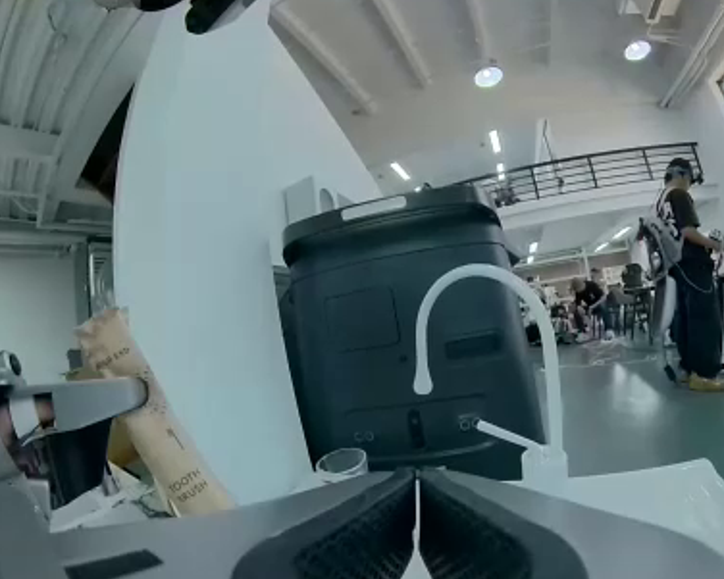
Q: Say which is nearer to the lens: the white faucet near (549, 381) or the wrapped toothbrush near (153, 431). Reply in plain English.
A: In the comparison between the white faucet near (549, 381) and the wrapped toothbrush near (153, 431), the closer to the camera is the wrapped toothbrush.
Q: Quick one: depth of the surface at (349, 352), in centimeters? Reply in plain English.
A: In this image, the depth of the surface at (349, 352) is roughly 61.4 cm.
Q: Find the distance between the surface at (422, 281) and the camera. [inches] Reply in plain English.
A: Seen from the camera, the surface at (422, 281) lies at a depth of 22.9 in.
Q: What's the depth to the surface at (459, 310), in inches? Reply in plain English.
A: The camera is separated from the surface at (459, 310) by 22.0 in.
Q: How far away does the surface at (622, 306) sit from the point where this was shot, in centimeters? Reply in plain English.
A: From where the picture was taken, the surface at (622, 306) is about 309.6 cm away.
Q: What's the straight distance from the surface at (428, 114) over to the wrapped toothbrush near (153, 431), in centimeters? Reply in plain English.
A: Between the surface at (428, 114) and the wrapped toothbrush near (153, 431), the distance is 627.6 cm.
